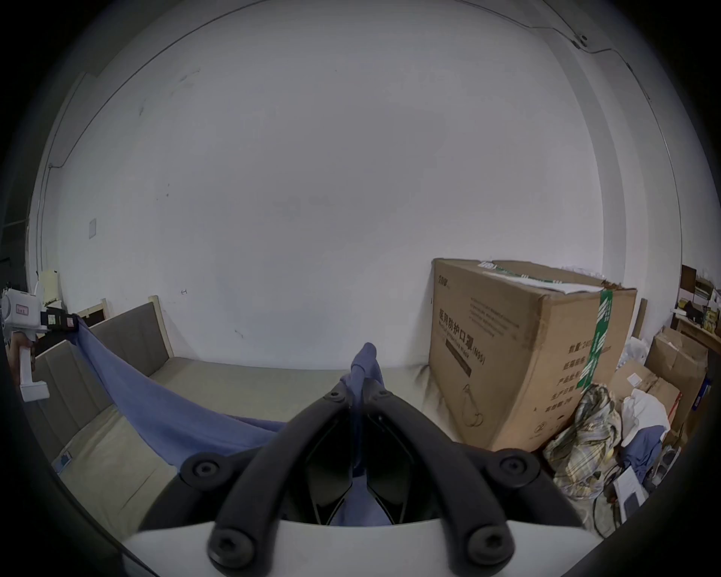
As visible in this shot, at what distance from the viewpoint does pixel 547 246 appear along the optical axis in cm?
80.6

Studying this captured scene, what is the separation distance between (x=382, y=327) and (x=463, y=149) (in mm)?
871

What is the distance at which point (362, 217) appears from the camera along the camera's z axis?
2.685 ft

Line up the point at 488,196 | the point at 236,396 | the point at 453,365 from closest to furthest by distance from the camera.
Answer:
the point at 453,365, the point at 236,396, the point at 488,196

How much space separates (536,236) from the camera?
800mm

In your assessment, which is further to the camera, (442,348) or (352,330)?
(352,330)

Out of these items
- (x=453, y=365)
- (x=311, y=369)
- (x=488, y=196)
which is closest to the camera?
(x=453, y=365)

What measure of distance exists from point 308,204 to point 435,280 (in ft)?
2.007

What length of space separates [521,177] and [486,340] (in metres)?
0.850

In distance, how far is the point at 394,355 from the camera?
3.144 feet

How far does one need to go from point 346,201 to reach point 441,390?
843 mm

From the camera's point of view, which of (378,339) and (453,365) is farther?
(378,339)

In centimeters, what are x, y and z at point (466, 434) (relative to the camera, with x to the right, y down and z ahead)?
(31.7, 43.7, 49.2)

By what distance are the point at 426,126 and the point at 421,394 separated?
111.2 centimetres

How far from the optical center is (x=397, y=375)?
0.893m

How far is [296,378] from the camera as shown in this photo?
0.877m

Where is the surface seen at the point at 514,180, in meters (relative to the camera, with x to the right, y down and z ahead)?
(0.718, -0.506, 0.746)

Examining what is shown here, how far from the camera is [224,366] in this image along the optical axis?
92.6 centimetres

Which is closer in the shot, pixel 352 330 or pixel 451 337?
pixel 451 337

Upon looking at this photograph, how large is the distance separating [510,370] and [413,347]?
2.001 ft

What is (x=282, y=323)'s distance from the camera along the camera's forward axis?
3.032ft

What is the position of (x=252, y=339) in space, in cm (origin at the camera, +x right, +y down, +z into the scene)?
(-53.4, 24.5, 94.6)

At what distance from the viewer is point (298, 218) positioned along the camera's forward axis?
0.821 meters
